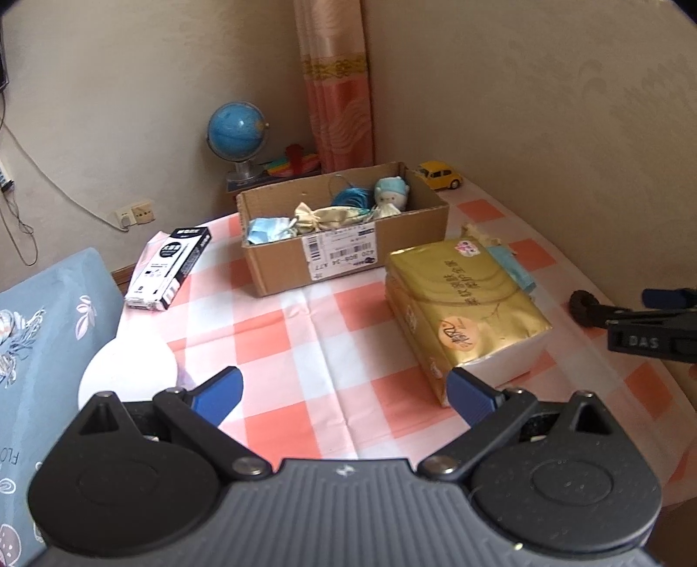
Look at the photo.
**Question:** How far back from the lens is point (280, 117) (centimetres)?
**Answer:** 110.6 cm

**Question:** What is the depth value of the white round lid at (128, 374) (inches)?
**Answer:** 8.1 in

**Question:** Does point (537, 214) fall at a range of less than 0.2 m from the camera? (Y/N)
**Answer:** N

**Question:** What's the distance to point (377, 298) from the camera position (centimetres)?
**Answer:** 33.5 cm

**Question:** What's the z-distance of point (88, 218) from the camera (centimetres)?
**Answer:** 104.2 cm

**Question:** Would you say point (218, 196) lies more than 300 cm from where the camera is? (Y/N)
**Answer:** N

